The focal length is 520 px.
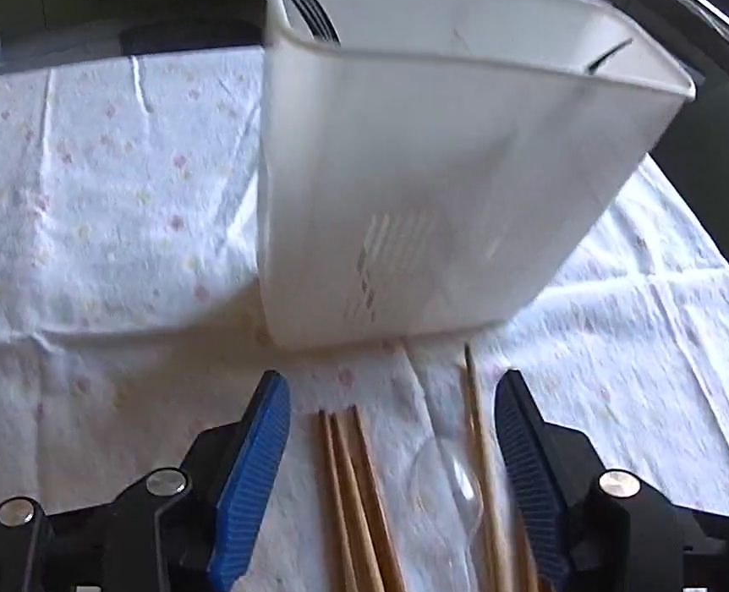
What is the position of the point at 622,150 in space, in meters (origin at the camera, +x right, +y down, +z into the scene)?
(0.089, -0.050, 0.160)

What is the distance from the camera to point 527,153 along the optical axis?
0.15m

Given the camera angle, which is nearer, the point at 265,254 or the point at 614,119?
the point at 614,119

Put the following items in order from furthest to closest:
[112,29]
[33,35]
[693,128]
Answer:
[112,29]
[33,35]
[693,128]

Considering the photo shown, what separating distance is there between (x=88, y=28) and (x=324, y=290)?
175.9 cm

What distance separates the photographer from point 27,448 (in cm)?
18.4

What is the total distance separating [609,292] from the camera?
29.4 cm

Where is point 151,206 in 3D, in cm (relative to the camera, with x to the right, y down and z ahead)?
(-11.7, -4.7, 26.7)

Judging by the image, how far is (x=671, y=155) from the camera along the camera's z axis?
61.4 cm

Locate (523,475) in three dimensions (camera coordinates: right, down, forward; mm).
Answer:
(31, 36, 95)

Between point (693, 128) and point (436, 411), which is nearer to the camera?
point (436, 411)

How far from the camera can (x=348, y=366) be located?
9.36 inches

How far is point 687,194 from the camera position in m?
0.61

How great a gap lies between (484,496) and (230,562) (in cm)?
16.4

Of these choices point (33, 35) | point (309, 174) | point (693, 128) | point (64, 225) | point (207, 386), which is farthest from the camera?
point (33, 35)

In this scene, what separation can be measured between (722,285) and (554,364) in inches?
7.19

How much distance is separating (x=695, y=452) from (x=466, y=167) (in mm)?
223

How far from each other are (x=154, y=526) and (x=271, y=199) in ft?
0.36

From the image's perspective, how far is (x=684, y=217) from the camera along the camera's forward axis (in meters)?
0.36

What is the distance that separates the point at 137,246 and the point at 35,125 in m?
0.14

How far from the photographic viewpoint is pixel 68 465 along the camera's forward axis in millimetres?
185

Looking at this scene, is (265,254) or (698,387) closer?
(265,254)

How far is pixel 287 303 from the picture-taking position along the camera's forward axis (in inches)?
7.92
